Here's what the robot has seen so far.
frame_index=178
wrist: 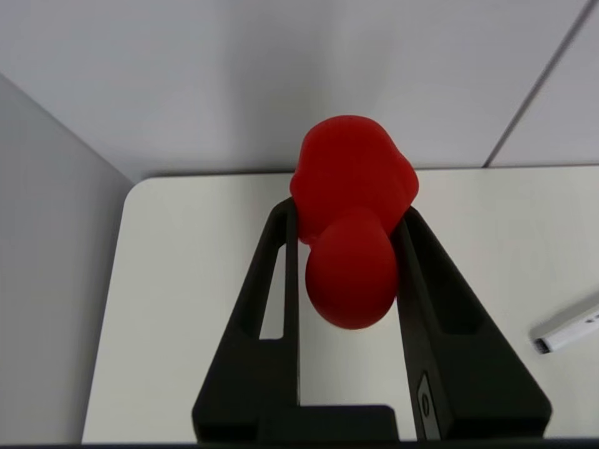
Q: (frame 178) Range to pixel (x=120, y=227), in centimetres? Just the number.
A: 43
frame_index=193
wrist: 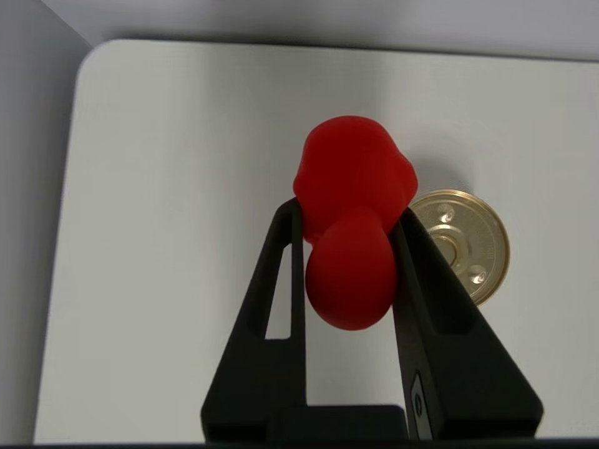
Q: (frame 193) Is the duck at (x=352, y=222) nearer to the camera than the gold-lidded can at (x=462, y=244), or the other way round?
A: duck
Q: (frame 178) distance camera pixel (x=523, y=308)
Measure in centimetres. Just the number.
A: 35
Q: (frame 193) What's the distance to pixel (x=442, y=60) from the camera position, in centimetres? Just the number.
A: 26
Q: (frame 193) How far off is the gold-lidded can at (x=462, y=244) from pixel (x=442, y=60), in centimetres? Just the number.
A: 13
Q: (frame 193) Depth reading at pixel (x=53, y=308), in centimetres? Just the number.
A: 26
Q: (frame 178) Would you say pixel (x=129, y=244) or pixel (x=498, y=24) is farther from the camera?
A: pixel (x=129, y=244)
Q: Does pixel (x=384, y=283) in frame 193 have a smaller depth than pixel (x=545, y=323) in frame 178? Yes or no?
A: yes
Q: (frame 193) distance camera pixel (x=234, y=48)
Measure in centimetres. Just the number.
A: 28
